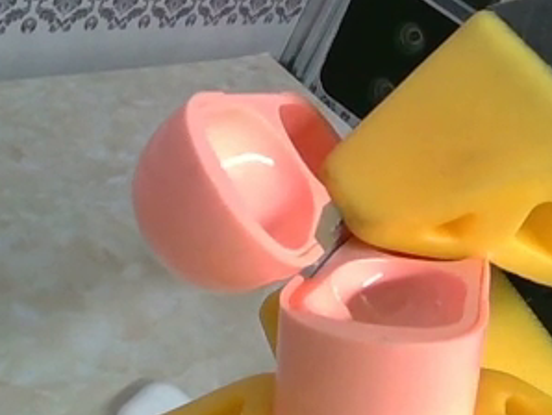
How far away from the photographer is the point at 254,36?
2.727ft

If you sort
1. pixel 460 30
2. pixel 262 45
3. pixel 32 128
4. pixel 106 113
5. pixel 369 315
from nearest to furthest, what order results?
pixel 369 315, pixel 460 30, pixel 32 128, pixel 106 113, pixel 262 45

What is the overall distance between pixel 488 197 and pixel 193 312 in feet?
1.397

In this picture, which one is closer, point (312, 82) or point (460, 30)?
point (460, 30)

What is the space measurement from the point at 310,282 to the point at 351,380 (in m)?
0.018

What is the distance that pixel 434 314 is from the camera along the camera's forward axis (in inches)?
3.31

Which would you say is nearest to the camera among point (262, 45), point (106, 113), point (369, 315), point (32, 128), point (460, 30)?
point (369, 315)

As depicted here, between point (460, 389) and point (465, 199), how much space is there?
0.102 feet

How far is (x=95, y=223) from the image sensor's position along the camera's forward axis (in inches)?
20.93

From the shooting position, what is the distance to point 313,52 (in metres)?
0.884

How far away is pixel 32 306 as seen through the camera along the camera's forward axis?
0.458 m

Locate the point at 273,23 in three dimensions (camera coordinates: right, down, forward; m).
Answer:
(-0.002, -0.214, 0.839)

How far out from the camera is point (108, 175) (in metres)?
0.576

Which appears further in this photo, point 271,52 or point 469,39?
point 271,52

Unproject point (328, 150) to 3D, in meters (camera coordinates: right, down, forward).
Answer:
(0.008, -0.009, 0.113)

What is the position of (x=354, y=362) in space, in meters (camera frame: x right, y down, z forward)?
(0.007, 0.014, 0.067)

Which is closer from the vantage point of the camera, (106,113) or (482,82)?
(482,82)

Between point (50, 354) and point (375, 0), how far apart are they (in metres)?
0.324

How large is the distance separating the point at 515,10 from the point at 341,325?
6.7 cm

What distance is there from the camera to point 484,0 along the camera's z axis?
0.181 m

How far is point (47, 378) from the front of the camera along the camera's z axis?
42.6 centimetres

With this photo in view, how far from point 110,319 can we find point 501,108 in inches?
16.07

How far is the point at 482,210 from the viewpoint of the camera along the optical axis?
9.5cm
